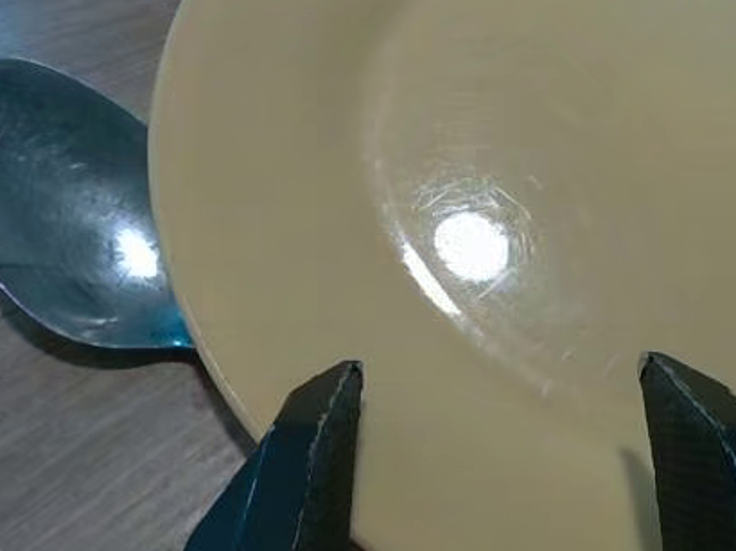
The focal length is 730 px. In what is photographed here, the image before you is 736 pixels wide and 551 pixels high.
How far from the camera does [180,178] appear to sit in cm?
12.7

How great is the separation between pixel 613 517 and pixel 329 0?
0.110 meters

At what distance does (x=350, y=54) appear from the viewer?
148 mm

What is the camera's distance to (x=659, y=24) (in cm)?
15.5

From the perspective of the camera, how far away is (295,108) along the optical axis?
139mm

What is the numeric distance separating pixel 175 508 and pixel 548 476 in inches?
2.48

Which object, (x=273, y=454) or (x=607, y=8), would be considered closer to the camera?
(x=273, y=454)

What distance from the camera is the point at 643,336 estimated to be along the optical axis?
12.5cm

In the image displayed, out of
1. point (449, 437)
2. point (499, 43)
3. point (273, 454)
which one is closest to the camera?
point (273, 454)

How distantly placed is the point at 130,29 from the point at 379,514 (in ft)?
0.446

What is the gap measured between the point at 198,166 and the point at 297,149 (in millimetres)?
18

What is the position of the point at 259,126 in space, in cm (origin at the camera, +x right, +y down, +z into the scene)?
(-1.9, -2.7, 13.5)

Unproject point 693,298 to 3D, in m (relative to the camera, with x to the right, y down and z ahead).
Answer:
(0.059, 0.004, 0.127)

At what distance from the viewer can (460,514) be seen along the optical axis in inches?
4.09

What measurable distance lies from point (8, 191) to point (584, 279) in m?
0.109

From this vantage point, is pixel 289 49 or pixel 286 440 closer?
pixel 286 440

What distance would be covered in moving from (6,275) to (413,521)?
0.085 meters

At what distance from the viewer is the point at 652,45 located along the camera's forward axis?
5.99 inches

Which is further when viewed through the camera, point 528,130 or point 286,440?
point 528,130

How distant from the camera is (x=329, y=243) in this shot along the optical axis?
0.424 feet

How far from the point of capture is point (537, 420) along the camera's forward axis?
4.61 inches

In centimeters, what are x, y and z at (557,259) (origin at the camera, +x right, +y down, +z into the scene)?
(3.5, -0.3, 13.1)

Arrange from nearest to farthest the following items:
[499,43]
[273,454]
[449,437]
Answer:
[273,454]
[449,437]
[499,43]
